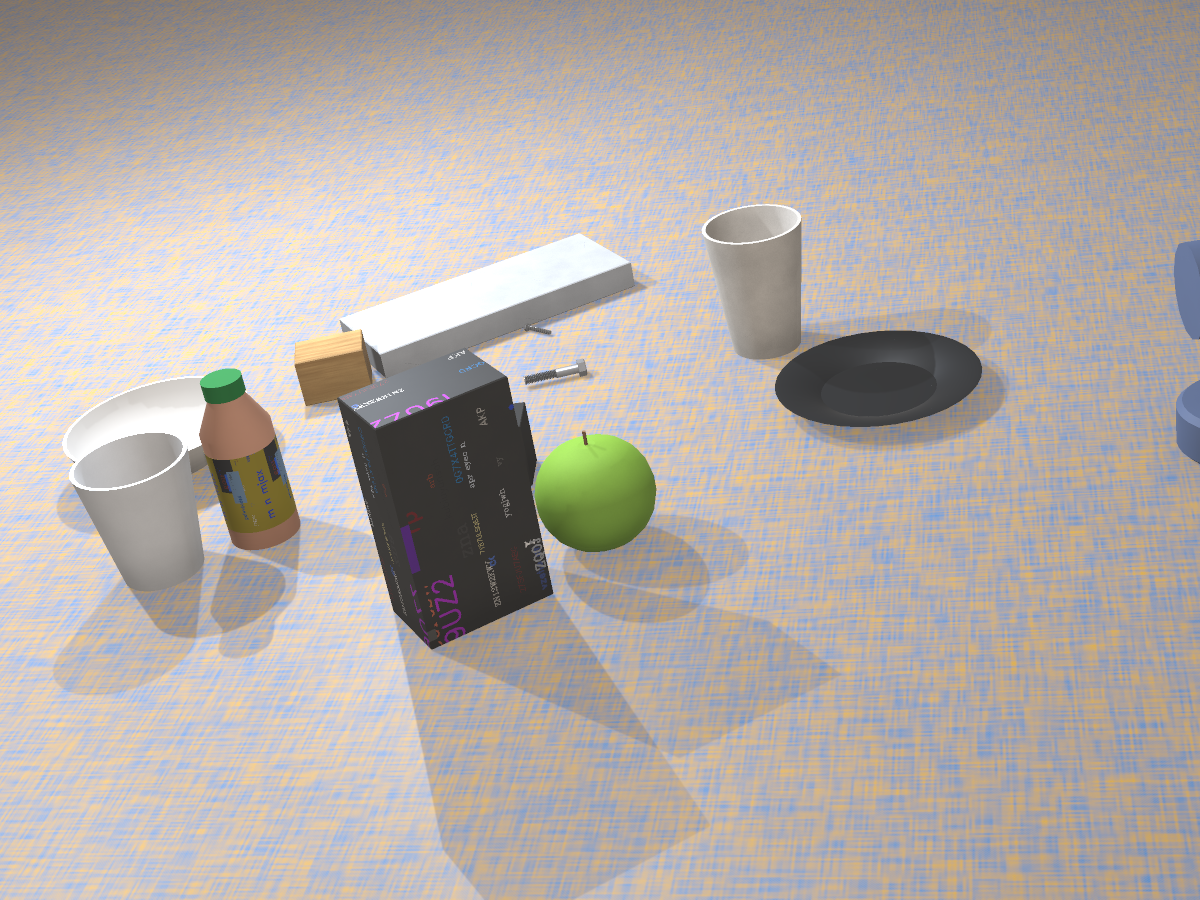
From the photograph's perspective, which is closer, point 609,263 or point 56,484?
point 56,484

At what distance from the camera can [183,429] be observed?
150.7 cm

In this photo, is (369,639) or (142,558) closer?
(369,639)

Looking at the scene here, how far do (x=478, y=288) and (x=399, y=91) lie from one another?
746 mm

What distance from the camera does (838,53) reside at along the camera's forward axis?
2.123 meters

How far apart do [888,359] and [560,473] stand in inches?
13.24

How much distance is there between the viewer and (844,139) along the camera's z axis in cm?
186.9

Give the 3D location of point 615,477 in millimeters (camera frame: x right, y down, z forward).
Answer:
(10, 18, 1199)

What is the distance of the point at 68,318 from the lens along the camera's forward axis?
1.789m

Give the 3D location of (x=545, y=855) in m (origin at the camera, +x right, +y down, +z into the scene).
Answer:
(-0.030, 0.221, 0.979)

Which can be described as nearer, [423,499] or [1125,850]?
[1125,850]

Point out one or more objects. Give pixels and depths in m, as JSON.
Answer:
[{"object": "bolt", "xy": [559, 372], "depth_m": 1.480}, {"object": "cup", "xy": [758, 277], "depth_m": 1.413}]

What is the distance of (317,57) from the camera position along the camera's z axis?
249.1cm

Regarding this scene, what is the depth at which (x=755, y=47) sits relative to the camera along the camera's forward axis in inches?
86.52

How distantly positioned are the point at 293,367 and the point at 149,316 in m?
0.240

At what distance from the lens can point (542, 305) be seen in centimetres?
159.0

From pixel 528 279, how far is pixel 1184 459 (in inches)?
24.78

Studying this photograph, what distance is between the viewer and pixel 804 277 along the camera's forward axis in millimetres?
1584
